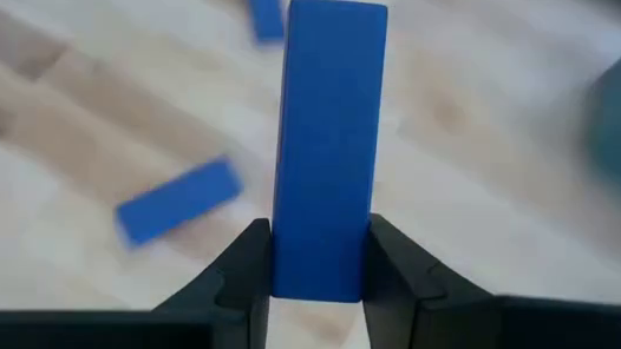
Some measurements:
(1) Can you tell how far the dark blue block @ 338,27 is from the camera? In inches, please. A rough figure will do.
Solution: 3 inches
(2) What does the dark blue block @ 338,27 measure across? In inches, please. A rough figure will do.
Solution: 1 inch
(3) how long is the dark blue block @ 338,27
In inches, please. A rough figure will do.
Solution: 3 inches
